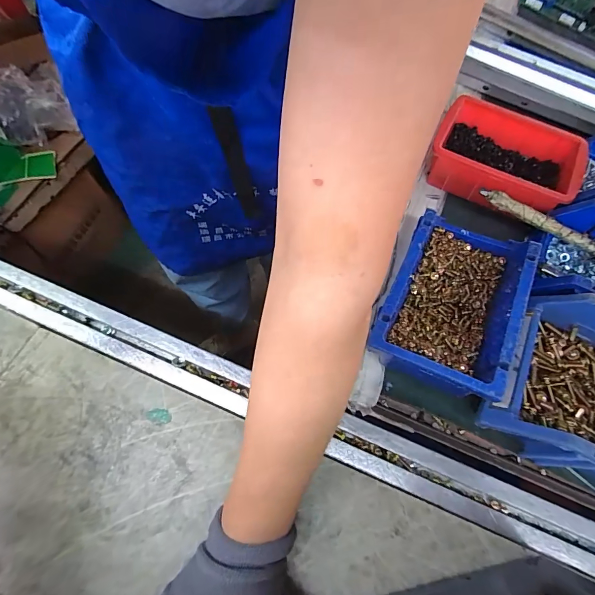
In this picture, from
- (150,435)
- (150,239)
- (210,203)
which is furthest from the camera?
(150,239)

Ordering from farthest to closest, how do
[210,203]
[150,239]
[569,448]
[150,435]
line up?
1. [150,239]
2. [210,203]
3. [150,435]
4. [569,448]

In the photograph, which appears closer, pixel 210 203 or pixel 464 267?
pixel 464 267

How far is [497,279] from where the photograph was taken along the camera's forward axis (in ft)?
1.020

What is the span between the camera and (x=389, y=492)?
0.299 meters

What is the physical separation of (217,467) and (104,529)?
9.4cm

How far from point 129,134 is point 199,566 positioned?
475 mm

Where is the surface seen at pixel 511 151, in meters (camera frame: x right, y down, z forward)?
(0.256, -0.174, 0.390)

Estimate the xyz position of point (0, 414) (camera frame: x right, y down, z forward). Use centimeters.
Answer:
(-26.0, 10.4, 35.2)

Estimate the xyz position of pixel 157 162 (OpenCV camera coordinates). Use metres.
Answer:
(-0.186, -0.186, 0.511)

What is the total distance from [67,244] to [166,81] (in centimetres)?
104.8

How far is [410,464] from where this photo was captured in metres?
0.312

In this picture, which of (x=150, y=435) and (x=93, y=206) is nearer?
(x=150, y=435)

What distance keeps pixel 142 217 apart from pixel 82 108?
0.671 feet

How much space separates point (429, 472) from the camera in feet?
1.017

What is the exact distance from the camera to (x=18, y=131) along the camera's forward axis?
0.931 meters

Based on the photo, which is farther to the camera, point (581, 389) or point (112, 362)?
point (112, 362)

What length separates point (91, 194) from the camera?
113.8 centimetres

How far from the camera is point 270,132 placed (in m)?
0.440

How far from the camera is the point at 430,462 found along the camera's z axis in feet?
1.007

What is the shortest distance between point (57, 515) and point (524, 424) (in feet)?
1.220

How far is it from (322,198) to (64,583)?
1.156 feet

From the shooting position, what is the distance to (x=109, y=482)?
0.322 metres
